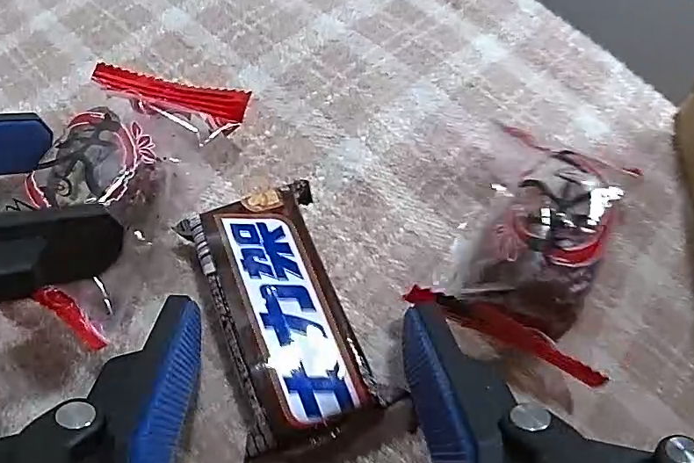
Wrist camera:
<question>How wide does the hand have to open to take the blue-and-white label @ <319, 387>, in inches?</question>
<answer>~0.6 in</answer>
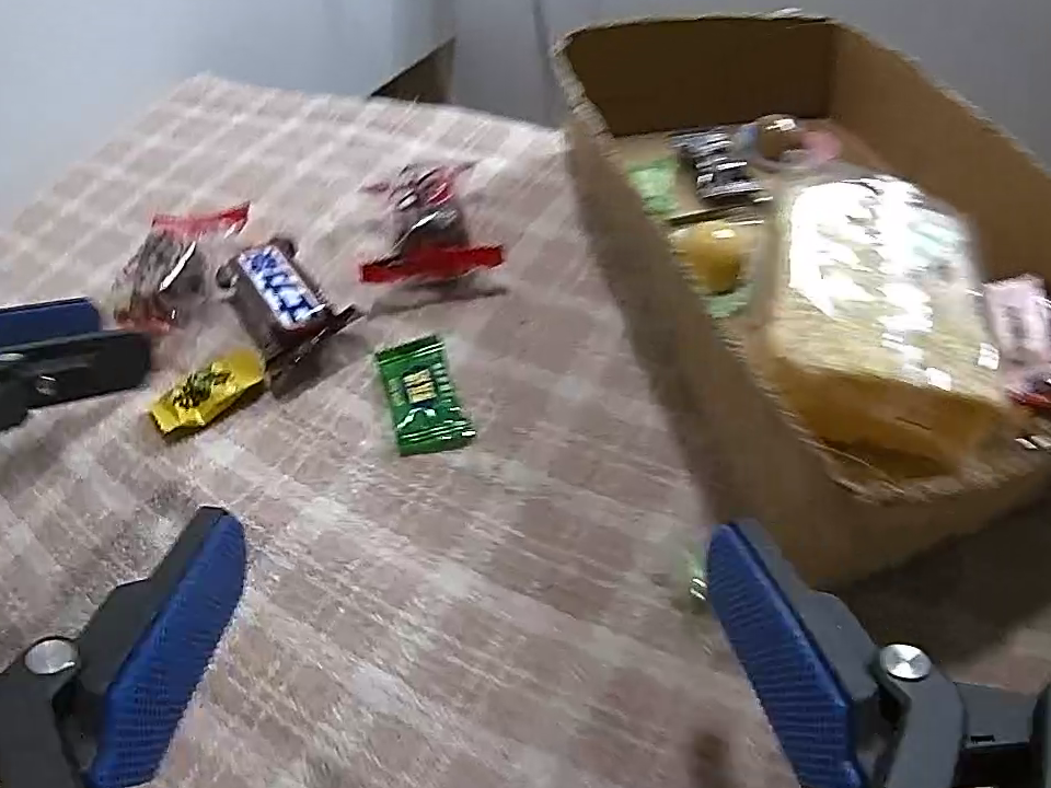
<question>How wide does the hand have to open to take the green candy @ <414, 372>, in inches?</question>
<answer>~0.9 in</answer>
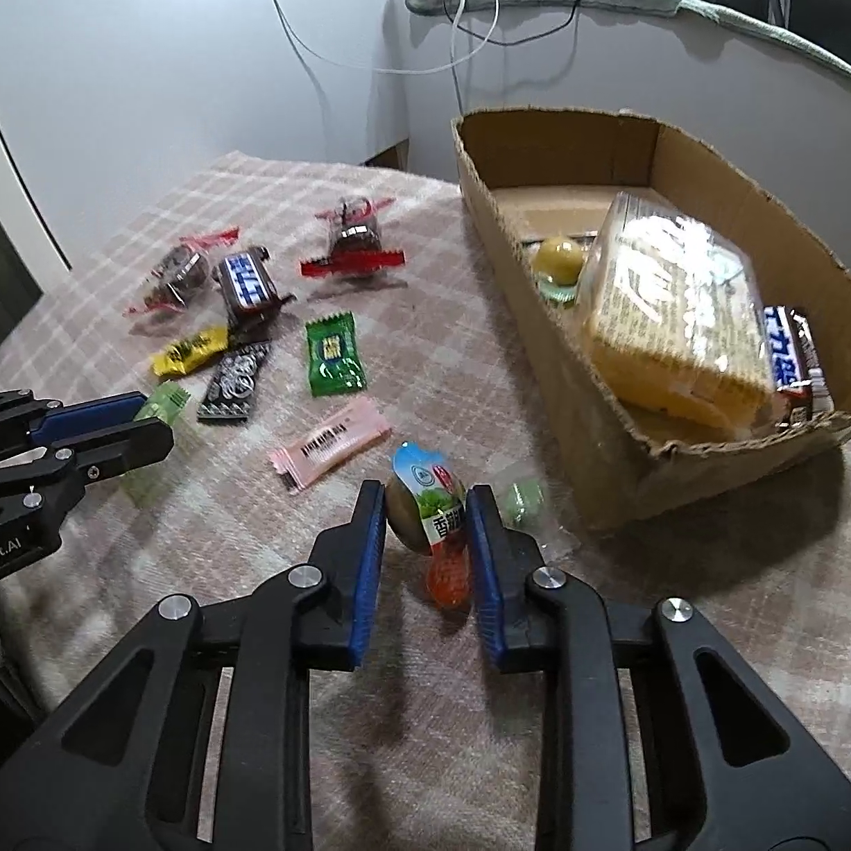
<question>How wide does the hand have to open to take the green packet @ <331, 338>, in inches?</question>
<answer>~0.9 in</answer>
